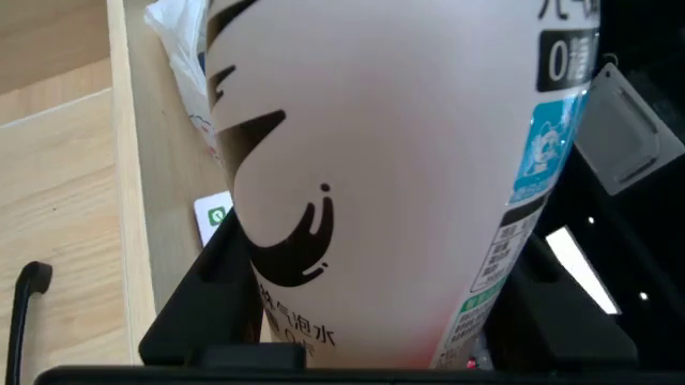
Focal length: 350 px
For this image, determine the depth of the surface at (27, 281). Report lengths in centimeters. It's roughly 26.3 cm from the lens.
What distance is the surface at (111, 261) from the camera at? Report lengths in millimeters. The surface at (111, 261) sits about 278 mm away.
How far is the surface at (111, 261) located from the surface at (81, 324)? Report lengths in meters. Roughly 0.048 m.
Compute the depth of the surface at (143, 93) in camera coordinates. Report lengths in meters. It's about 0.354 m away.
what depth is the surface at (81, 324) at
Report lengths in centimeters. Approximately 25.9 cm.
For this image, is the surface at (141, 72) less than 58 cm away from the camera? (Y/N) Y
